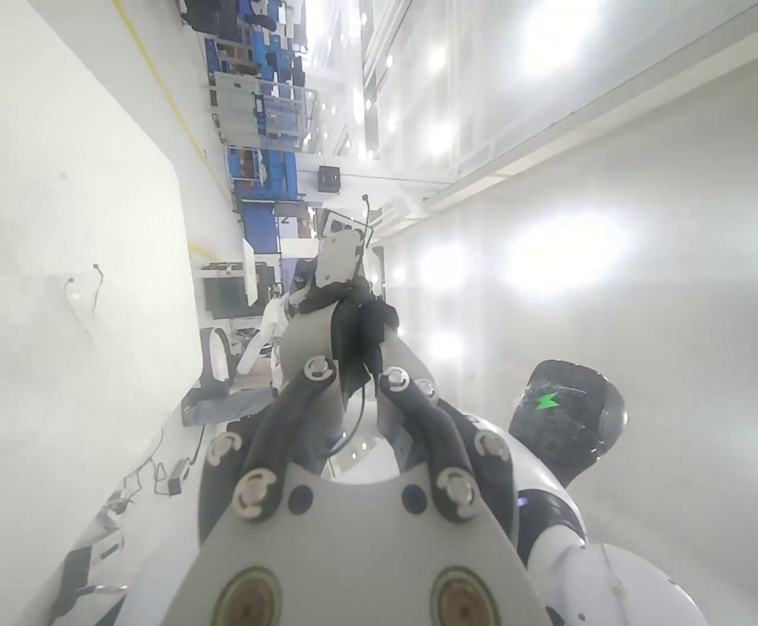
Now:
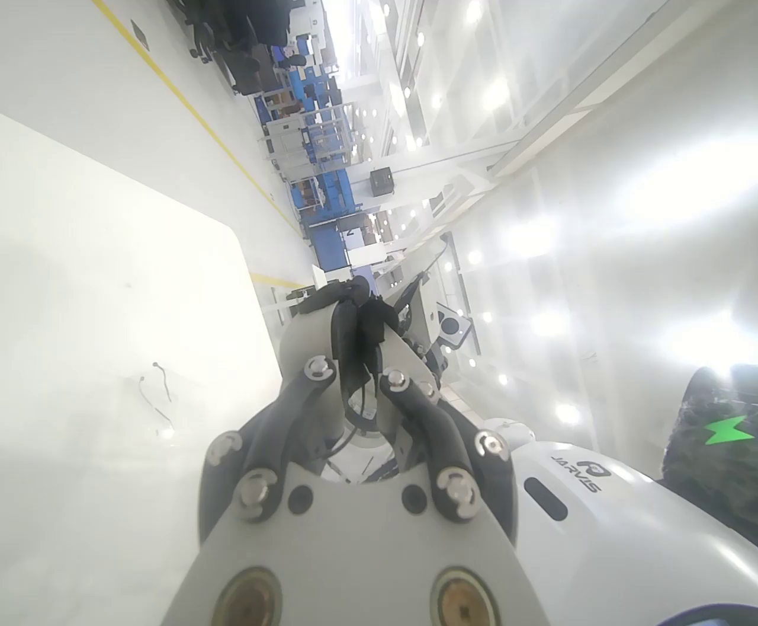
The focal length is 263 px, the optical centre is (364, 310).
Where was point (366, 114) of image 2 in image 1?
[324, 108]
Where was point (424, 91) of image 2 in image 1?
[384, 110]
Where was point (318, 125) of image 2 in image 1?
[274, 98]
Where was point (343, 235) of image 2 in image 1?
[278, 220]
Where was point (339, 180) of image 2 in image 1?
[286, 163]
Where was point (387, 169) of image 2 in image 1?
[336, 169]
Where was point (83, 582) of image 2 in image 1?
out of view
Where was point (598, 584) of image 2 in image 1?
hidden
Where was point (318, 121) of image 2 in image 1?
[275, 94]
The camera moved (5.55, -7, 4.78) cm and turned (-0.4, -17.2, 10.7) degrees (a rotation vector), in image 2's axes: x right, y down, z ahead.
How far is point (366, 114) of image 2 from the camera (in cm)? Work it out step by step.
Same point in image 1: (324, 108)
Lens distortion: small
With the camera's turn undone = (324, 108) rotated by (0.4, 17.2, -10.7) degrees = (366, 113)
Parallax in y = 113 - 114 = -1 px, too small to triangulate
Depth ≈ 576.6 cm
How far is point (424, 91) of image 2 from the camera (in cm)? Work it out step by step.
Same point in image 1: (384, 110)
Lens distortion: small
With the camera's turn undone = (384, 110) rotated by (0.4, 17.2, -10.7) degrees = (426, 89)
Parallax in x = 426 - 424 = 2 px, too small to triangulate
Depth ≈ 536.5 cm
